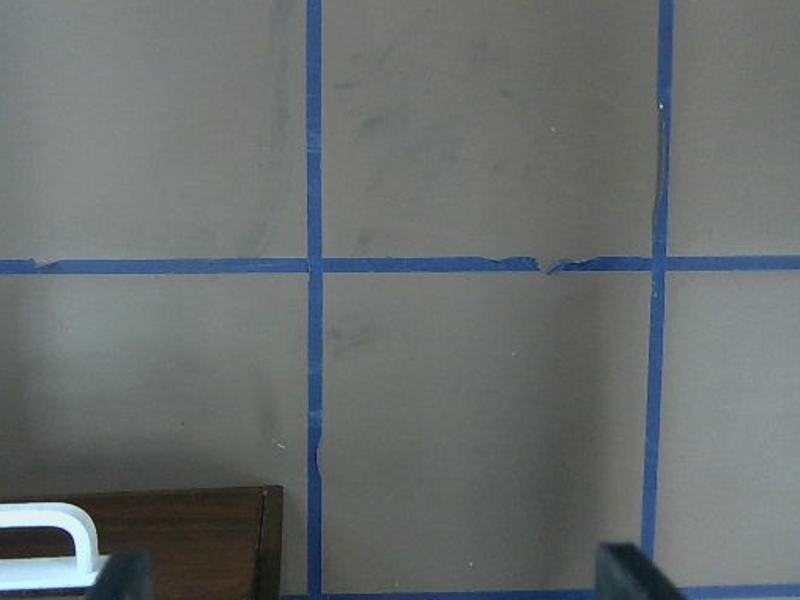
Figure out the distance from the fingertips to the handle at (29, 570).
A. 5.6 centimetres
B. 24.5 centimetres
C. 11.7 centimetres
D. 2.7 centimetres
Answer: B
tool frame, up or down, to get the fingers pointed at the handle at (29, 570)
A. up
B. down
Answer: B
